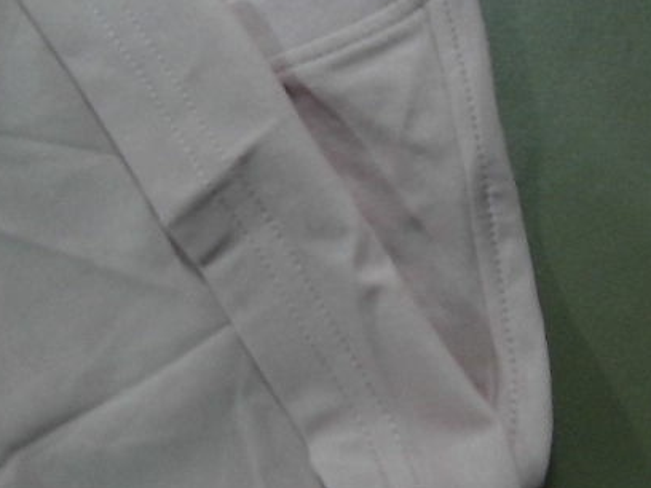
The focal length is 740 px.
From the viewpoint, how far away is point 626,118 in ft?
0.525

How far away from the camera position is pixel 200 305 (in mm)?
167

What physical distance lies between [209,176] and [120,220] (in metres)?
0.023

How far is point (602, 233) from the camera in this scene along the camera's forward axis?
0.160m

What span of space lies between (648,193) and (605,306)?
2.7 centimetres

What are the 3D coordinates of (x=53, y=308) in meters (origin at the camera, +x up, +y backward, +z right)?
(-0.014, -0.171, -0.061)

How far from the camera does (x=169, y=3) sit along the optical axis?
165 mm

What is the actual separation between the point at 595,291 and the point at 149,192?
102 mm

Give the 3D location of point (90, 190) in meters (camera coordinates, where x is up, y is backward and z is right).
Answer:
(0.012, -0.171, -0.054)

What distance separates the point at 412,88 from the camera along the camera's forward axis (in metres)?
0.163

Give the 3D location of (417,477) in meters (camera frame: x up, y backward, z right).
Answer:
(-0.050, -0.161, 0.020)

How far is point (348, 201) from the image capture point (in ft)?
0.531

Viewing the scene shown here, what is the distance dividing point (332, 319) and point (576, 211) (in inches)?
2.33

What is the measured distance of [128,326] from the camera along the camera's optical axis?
0.555ft

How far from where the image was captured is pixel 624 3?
161 mm

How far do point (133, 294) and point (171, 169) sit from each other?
29 mm

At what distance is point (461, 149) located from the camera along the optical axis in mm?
161

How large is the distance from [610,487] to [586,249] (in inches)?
2.01
